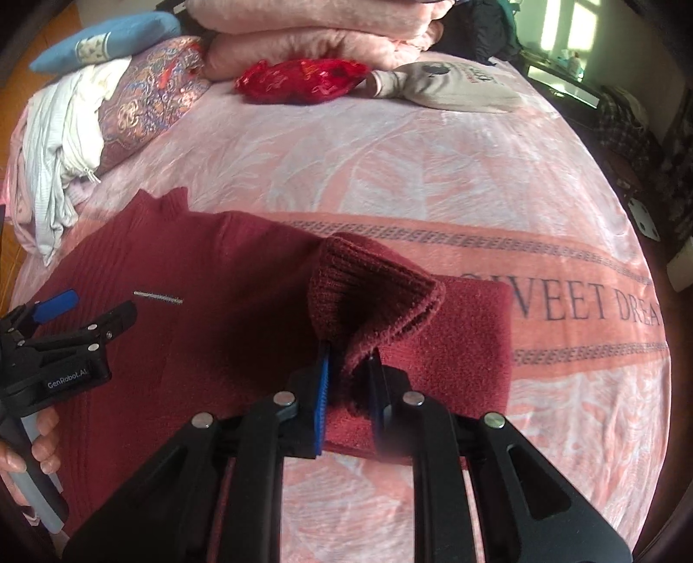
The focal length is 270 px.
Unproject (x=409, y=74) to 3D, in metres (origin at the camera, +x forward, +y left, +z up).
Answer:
(0.342, -0.107, 0.361)

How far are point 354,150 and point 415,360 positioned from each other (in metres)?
0.26

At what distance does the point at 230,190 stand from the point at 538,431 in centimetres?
40.9

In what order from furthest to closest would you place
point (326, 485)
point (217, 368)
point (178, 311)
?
point (178, 311), point (217, 368), point (326, 485)

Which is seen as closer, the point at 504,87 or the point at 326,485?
the point at 326,485

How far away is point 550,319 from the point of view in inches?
7.32

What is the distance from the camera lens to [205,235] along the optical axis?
0.24m

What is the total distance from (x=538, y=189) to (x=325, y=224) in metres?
0.26

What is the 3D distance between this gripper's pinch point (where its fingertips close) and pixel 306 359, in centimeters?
5.9

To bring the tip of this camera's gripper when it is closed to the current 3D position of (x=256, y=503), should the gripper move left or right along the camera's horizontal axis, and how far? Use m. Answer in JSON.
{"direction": "left", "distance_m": 0.020}

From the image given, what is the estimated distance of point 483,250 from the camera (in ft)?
0.73

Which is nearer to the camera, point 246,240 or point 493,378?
point 493,378

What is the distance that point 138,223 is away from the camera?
27.5cm

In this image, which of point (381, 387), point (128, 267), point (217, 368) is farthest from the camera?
point (128, 267)

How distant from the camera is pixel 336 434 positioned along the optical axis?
155 millimetres

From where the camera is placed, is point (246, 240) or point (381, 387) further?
point (246, 240)

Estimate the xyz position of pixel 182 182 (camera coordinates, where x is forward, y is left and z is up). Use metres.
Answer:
(0.325, 0.251, 0.155)

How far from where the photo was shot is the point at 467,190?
0.840 ft

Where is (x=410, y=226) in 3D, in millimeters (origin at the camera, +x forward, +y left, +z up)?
(240, -59, 55)

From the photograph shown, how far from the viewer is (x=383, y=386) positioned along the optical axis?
0.284 ft

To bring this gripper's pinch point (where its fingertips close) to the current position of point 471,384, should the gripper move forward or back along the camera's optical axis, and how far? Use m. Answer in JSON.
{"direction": "forward", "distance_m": 0.024}

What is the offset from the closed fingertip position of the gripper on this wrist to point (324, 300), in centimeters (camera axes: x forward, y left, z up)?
(1.4, 1.4, 2.8)

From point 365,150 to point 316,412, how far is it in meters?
0.30

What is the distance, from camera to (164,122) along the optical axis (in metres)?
0.41

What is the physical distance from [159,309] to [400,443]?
0.830 ft

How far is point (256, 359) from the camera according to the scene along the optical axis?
0.609 feet

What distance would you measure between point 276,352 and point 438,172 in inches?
9.87
